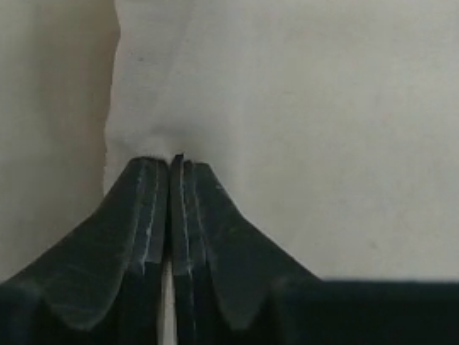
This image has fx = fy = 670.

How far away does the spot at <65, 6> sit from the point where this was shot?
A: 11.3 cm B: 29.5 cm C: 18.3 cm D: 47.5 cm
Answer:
C: 18.3 cm
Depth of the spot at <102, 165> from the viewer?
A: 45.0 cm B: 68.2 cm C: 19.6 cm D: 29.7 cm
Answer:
C: 19.6 cm
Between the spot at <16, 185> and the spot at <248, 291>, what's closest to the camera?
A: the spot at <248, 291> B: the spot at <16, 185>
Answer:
A: the spot at <248, 291>
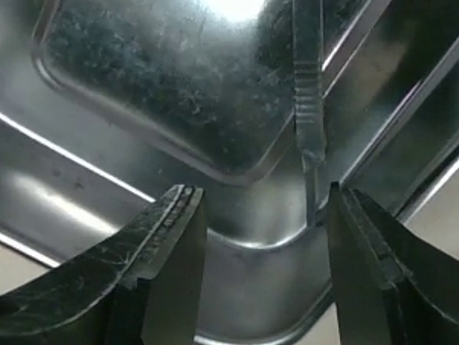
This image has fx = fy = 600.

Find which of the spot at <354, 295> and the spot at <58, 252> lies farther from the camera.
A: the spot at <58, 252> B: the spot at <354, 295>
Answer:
A: the spot at <58, 252>
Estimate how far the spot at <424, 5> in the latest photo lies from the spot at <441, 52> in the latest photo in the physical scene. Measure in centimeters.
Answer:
1.6 cm
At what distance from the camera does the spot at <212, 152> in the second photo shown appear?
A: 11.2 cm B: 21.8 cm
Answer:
B: 21.8 cm
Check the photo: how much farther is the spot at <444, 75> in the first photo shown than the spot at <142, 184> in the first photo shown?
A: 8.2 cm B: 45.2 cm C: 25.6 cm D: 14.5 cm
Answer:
A: 8.2 cm
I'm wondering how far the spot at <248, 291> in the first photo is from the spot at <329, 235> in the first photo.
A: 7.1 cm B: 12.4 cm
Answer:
B: 12.4 cm
